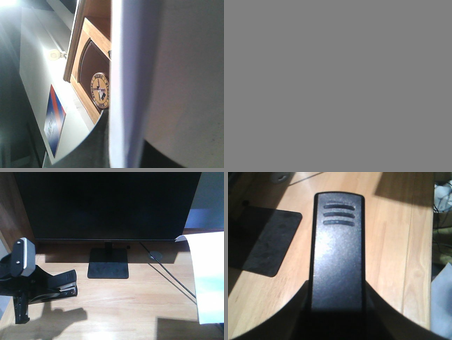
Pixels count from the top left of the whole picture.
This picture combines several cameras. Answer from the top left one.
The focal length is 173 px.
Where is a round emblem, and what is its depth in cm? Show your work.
Pixel: (101, 90)
Opposite edges: (98, 72), (101, 108)
Apparent size = sqrt((101 - 98)^2 + (108 - 72)^2) = 36 px
Physical size: about 15.6 cm
Depth = focal length * physical size / apparent size = 173 * 15.6 / 36 = 75.0 cm
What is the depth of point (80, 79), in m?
0.891
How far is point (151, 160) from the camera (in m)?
0.063
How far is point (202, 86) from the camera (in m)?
0.324
